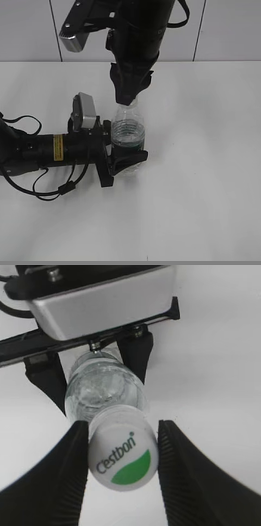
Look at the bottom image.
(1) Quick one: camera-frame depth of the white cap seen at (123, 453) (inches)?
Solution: 4.6
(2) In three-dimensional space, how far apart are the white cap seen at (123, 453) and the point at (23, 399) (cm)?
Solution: 21.3
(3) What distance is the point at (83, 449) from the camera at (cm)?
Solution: 10.6
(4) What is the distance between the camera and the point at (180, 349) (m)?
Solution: 0.318
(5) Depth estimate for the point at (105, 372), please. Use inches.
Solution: 7.4
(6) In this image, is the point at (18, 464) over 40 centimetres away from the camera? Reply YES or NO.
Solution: NO
